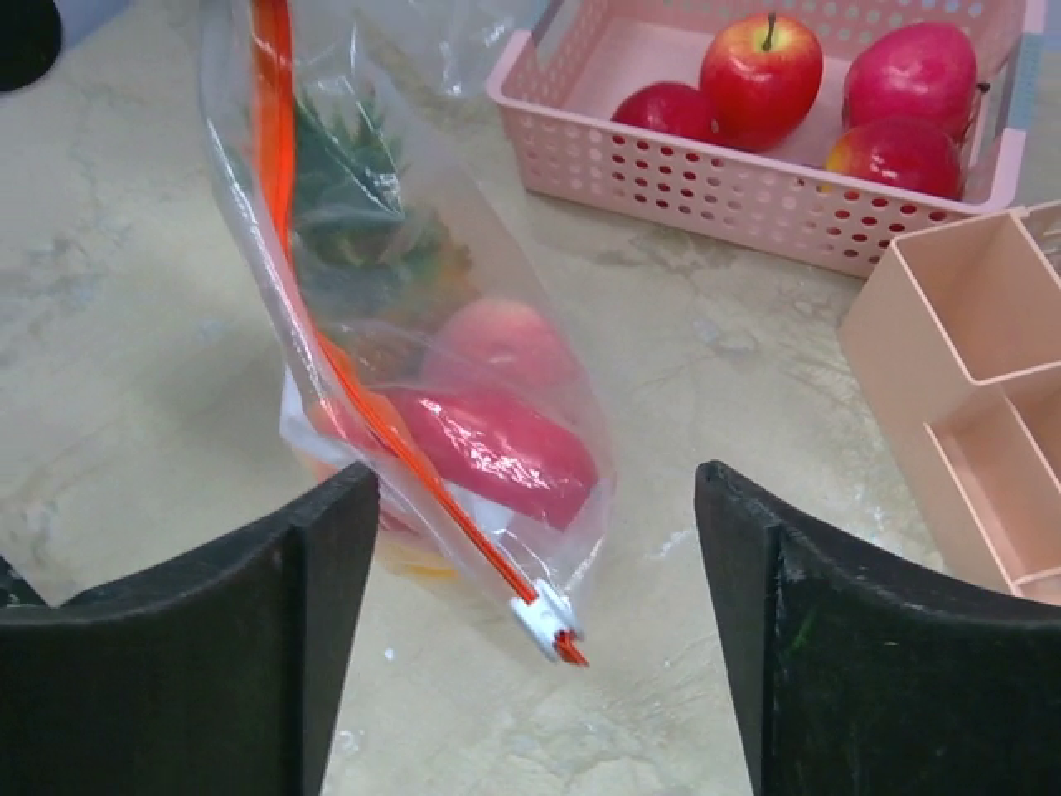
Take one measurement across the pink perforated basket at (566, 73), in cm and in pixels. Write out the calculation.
True size ≈ 28.8 cm
Edge pixels: (509, 138), (1025, 138)
Size in the image = 1025 − 509 = 516 px
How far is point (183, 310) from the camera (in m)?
0.448
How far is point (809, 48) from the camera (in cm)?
40.2
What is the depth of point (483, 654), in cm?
33.9
